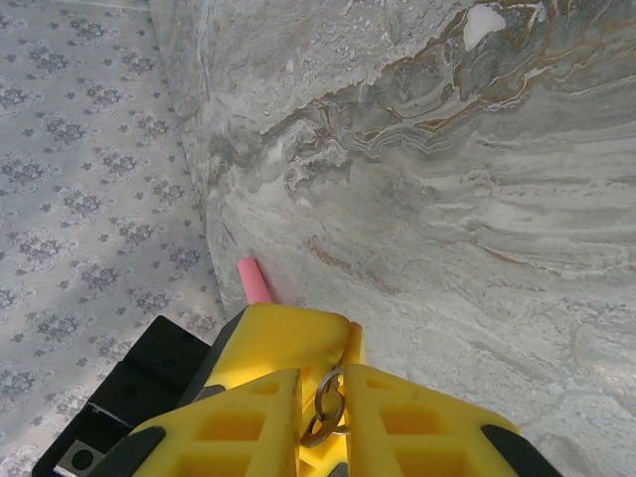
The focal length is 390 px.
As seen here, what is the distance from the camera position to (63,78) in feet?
1.990

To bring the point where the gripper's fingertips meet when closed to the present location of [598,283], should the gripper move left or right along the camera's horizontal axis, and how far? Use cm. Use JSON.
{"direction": "right", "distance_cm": 11.8}

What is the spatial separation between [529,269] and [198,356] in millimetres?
159

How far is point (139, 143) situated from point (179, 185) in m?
0.093

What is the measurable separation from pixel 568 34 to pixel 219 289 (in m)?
0.615

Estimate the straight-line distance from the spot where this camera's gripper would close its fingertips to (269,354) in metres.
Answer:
0.019

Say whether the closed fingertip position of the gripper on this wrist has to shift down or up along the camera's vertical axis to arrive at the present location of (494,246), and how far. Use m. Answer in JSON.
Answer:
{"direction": "up", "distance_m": 0.031}

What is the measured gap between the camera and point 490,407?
22.4cm

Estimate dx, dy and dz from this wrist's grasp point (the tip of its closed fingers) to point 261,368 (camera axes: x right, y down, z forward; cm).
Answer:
(-1.6, -0.1, 0.9)

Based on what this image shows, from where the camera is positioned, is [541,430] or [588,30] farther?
[541,430]

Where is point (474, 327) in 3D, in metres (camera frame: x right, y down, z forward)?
(0.089, 0.051, 0.222)

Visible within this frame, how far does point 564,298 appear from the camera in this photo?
176mm

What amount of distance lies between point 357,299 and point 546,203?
0.556 ft

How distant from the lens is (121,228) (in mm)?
615

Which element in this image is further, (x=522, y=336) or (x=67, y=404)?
(x=67, y=404)

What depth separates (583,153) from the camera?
158mm

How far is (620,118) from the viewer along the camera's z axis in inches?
5.73

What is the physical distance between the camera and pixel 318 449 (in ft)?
0.356

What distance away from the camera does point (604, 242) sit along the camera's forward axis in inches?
6.23

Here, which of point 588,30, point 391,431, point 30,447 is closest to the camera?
point 391,431

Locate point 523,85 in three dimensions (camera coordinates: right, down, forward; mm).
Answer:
(91, -69, 172)

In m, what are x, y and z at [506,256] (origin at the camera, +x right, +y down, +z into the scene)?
(0.095, 0.009, 0.196)

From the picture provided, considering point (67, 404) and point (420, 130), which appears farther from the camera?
point (67, 404)

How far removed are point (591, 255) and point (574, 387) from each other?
0.065 m

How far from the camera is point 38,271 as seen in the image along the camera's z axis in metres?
0.551

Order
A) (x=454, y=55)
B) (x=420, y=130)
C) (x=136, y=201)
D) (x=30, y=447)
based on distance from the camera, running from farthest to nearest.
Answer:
(x=136, y=201)
(x=30, y=447)
(x=420, y=130)
(x=454, y=55)

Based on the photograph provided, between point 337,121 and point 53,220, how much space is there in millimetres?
499
